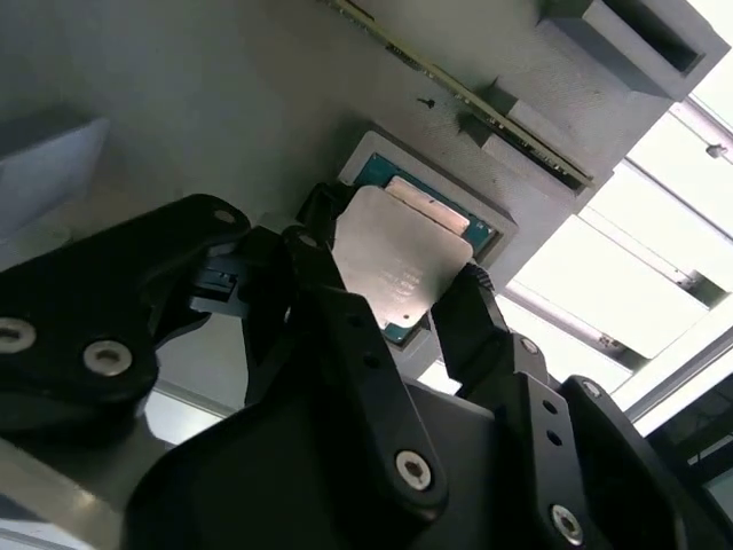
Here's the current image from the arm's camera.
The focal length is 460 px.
Question: is the cpu seen at <395, 267> further away than 220mm from cam
Reply YES or NO.
Answer: NO

Question: Measure how far the point at <533, 290> and the cpu seen at <395, 267> are from each other.
Answer: 64mm

Question: What's the spatial distance between the point at <136, 60> and the point at <199, 180>?
Answer: 38mm

Question: Between the point at <582, 307> and the point at <21, 235>, what's the distance?
Answer: 210mm

